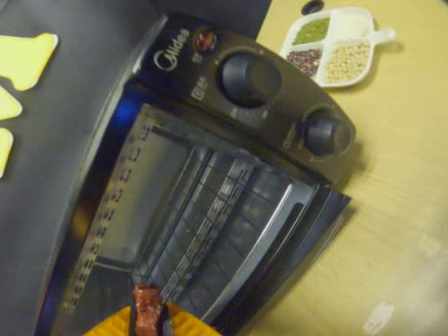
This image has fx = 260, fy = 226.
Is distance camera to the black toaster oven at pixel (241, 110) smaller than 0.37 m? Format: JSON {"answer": true}
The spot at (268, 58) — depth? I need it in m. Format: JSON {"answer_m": 0.141}
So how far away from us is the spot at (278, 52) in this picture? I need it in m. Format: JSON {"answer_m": 0.396}
